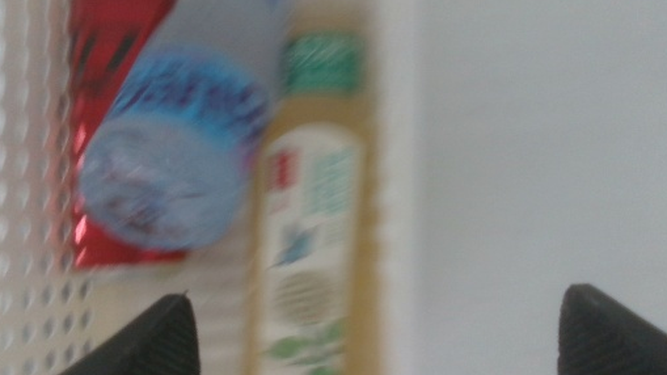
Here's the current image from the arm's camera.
Operator: I want to know how far the yellow-liquid bottle at column 307, row 248 is from the camera.
Robot: The yellow-liquid bottle at column 307, row 248 appears at a camera distance of 283 mm.
Operator: Camera distance of the red can at column 112, row 64?
Robot: The distance from the camera to the red can at column 112, row 64 comes out to 294 mm.
Operator: State how much farther from the camera point column 435, row 306 is than point column 80, row 230.
Robot: The difference in camera distance, point column 435, row 306 minus point column 80, row 230, is 49 mm.
Operator: From this vantage point, how far off is point column 346, row 365?
Robot: The estimated depth of point column 346, row 365 from the camera is 292 mm.
Operator: Depth of point column 277, row 190 from the viewer?
Robot: From where the picture was taken, point column 277, row 190 is about 285 mm away.
